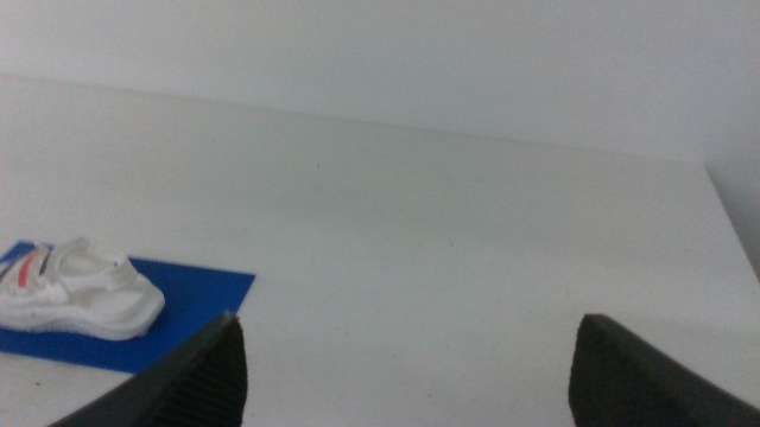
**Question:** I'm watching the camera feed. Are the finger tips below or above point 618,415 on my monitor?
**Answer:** above

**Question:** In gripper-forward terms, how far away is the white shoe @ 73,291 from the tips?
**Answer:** 0.193 m

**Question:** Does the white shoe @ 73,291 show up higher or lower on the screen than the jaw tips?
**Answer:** higher

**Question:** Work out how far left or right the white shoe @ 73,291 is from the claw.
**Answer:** left by 0.195 m

